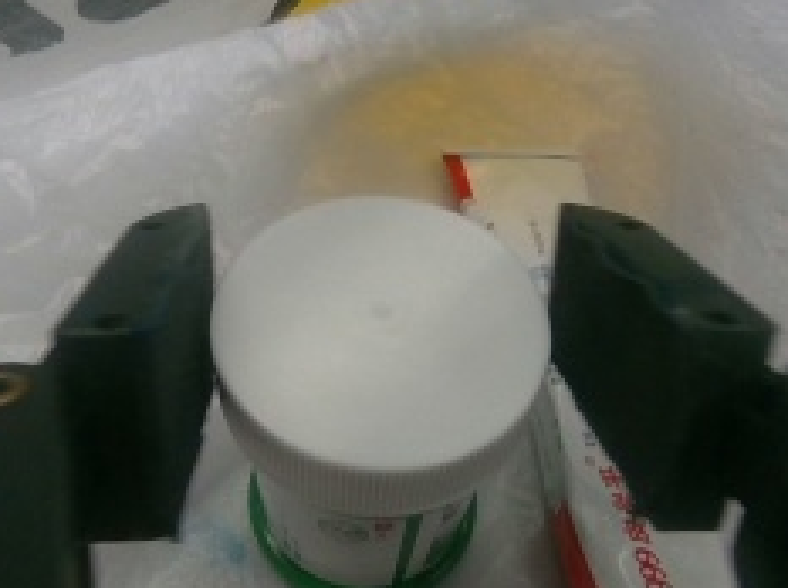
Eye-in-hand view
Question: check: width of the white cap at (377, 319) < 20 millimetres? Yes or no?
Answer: no

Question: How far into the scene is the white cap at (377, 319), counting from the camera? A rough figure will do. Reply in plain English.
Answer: The estimated depth of the white cap at (377, 319) from the camera is 8 centimetres.

